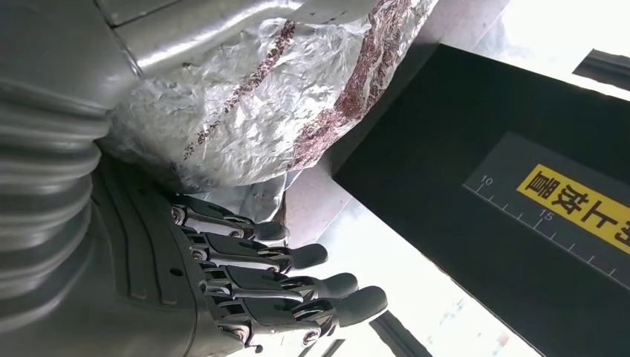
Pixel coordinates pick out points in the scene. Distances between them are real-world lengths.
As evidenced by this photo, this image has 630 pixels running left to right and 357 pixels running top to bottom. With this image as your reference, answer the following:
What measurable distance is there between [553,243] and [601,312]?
35 mm

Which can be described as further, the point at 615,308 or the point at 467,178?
the point at 467,178

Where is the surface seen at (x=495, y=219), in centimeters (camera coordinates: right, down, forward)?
(10.6, 2.1, 18.5)

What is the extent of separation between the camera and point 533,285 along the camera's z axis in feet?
0.542

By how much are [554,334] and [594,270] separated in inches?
1.45

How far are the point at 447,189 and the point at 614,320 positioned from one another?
0.323 feet

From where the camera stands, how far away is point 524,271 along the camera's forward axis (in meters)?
0.170

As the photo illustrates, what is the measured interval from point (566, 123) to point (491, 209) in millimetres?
64

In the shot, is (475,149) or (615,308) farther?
(475,149)

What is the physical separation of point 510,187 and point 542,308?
0.066 metres

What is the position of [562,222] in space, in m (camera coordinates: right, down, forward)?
(0.131, 0.021, 0.168)

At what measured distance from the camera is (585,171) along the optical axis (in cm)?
17.0

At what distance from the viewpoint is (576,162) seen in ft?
0.569

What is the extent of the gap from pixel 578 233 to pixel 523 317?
5.2 cm

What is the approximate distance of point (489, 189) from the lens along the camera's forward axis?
19.2cm

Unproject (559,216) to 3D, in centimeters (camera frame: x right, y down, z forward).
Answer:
(13.1, 1.8, 16.9)

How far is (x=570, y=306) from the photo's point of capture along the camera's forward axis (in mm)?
155

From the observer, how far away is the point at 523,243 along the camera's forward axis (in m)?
0.174

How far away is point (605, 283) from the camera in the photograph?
0.495ft

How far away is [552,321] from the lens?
15.7 centimetres
